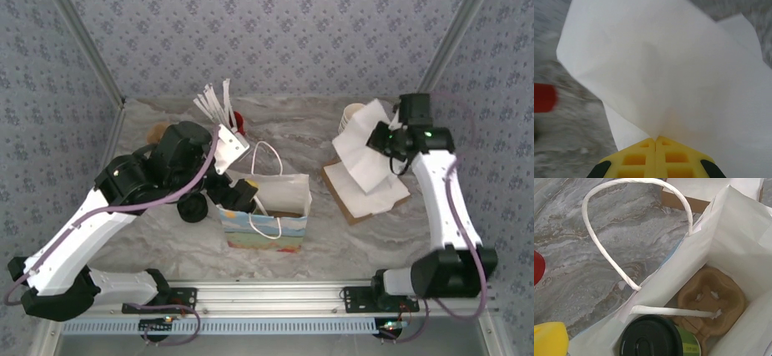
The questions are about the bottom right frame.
- Is the brown pulp tray at <713, 295> less than 20 cm from where the fingers end? Answer yes or no.
- No
- Say whether the white gift bag at <757, 255> is less than 10 cm from the pincer tips. Answer yes or no.
- No
